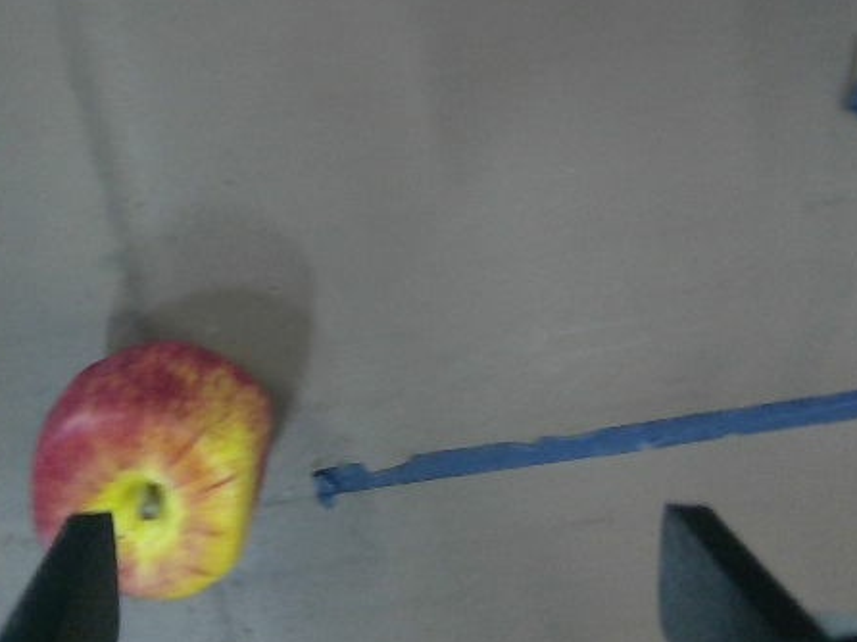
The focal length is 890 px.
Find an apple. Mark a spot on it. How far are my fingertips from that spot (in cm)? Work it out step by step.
Where the fingertips would meet: pixel (385, 533), depth ~ 16.0 cm
Apple: pixel (156, 435), depth ~ 23.8 cm
Ahead = object depth - fingertip depth = 23.8 - 16.0 = 7.8 cm
Right of the fingertips ~ -5.6 cm
Down from the fingertips ~ 0.3 cm
Total distance = sqrt(ahead**2 + right**2 + down**2) = sqrt(7.8**2 + (-5.6)**2 + 0.3**2) = 9.6 cm
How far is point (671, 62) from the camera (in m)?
0.267
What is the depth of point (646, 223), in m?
0.278
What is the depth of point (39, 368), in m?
0.303
